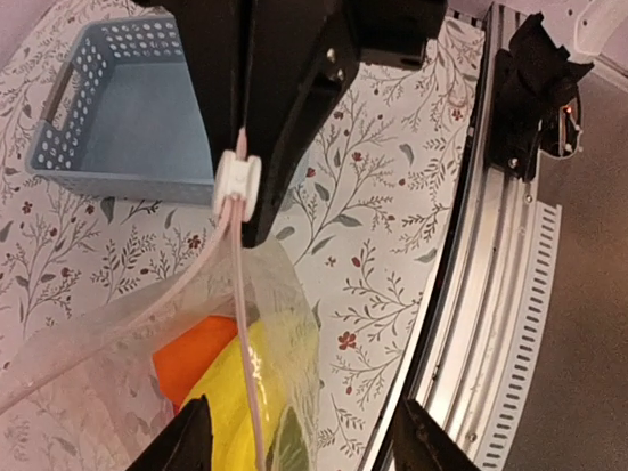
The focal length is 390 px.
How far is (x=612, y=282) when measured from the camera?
1.290ft

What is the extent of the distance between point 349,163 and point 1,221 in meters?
0.445

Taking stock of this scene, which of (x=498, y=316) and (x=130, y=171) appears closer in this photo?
(x=498, y=316)

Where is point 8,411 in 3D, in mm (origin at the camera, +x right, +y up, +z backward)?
(-357, -212, -328)

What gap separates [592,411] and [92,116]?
0.713 metres

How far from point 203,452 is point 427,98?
17.99 inches

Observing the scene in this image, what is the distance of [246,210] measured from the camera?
10.9cm

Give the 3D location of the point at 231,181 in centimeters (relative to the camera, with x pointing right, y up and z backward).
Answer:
(-2.2, 1.5, -10.4)

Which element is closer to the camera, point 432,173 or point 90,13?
point 432,173

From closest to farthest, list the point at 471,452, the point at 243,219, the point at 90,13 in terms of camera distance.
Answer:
the point at 243,219 < the point at 471,452 < the point at 90,13

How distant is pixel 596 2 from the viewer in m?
0.238

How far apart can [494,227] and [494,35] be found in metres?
0.305

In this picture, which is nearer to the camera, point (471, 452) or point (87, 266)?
point (471, 452)

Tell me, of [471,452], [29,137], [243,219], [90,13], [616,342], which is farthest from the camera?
[90,13]

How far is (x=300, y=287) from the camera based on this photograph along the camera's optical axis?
0.383m

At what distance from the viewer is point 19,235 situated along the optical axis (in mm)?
384

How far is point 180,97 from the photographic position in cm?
43.5

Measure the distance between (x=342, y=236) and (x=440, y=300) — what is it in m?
0.122

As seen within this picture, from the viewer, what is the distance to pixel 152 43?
411mm

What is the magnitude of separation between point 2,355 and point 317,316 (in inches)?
14.94

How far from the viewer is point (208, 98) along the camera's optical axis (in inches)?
3.87

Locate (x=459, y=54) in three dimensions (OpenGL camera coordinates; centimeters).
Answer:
(20.4, 24.8, -47.2)

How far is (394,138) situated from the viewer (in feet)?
1.414
